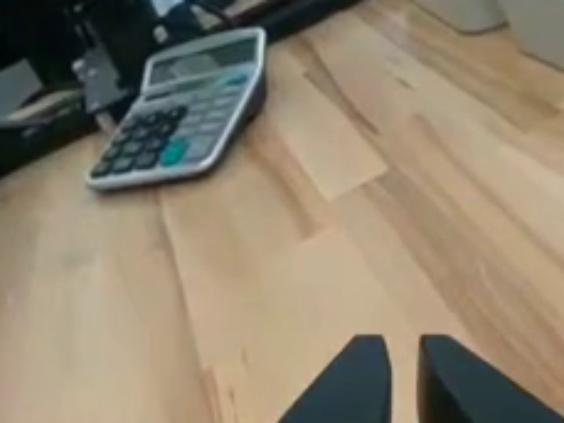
Checking the spot at <545, 50> against the spot at <264, 141>, the farther from the camera turns out to be the spot at <264, 141>.
The scene depth at the spot at <358, 143> is 50.4cm.
The distance from the camera to the spot at <481, 384> comes out to 8.7cm.
The spot at <407, 180> and the spot at <338, 50> differ in depth, and the closer of them is the spot at <407, 180>.
In camera coordinates, the spot at <341, 178> has a depth of 47.6cm.
The straight-line distance between the spot at <338, 50> and the spot at <481, 384> is 59.1cm.
